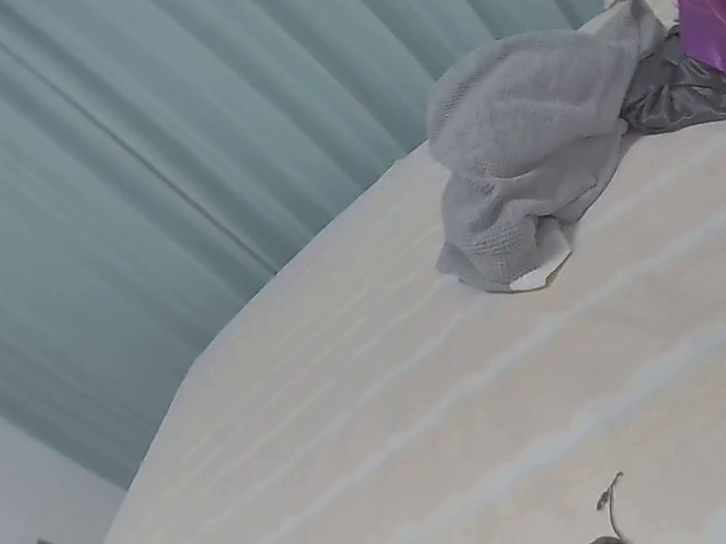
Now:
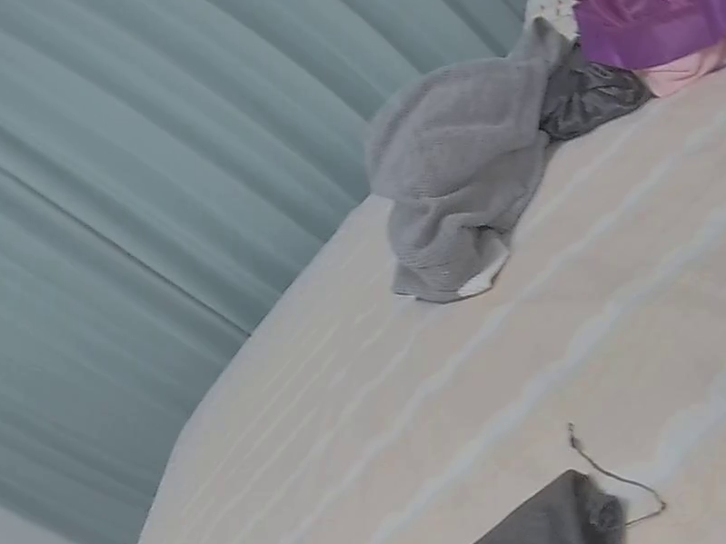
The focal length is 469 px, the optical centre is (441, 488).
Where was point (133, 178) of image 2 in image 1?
[173, 101]
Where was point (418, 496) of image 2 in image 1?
[441, 512]
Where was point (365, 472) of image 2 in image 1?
[385, 468]
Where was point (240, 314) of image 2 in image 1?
[268, 250]
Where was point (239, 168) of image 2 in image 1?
[285, 103]
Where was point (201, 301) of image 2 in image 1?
[229, 234]
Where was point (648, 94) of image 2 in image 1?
out of view
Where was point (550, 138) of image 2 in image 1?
[629, 128]
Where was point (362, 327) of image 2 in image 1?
[396, 298]
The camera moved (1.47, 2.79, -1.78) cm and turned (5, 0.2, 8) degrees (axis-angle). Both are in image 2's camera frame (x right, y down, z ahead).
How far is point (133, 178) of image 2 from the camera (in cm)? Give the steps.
Match in image 1: (173, 101)
Lens distortion: too large to triangulate
Estimated depth ~ 112.9 cm
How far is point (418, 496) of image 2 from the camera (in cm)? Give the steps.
Match in image 1: (441, 512)
Lens distortion: small
Corrected for the turn = (441, 512) rotated by (-5, -0.2, -8) degrees = (446, 553)
Parallax in y = 553 - 496 = 57 px
Pixels from centre = 553 - 488 = 65 px
Depth = (focal length * move down - pixels from centre * move ahead) / parallax = (469 * 2.79 - 65 * (-1.78)) / 57 = (1308.51 - (-115.7)) / 57 = 1424.21 / 57 = 25.0 cm
